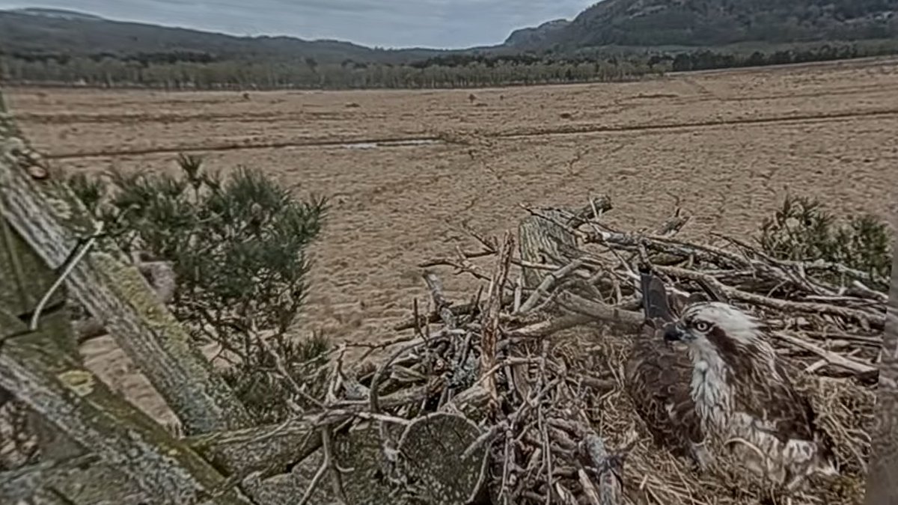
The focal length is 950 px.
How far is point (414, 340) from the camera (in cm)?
163.8
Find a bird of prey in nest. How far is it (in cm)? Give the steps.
Location: (723, 391)
Endpoints: (642, 281), (836, 473)
Apparent size = √((836 - 642)² + (473 - 281)²) = 273 px
Physical size ≈ 44.9 cm
Distance from the camera = focal length × physical size / apparent size = 950 × 44.9 / 273 = 156.2 cm
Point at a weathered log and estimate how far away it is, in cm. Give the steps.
Location: (441, 459)
Endpoints: (427, 414), (456, 504)
Apparent size = √((456 - 427)² + (504 - 414)²) = 95 px
Physical size ≈ 12.5 cm
Distance from the camera = focal length × physical size / apparent size = 950 × 12.5 / 95 = 125.0 cm
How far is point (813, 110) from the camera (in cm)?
149.3
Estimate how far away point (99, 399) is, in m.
1.090
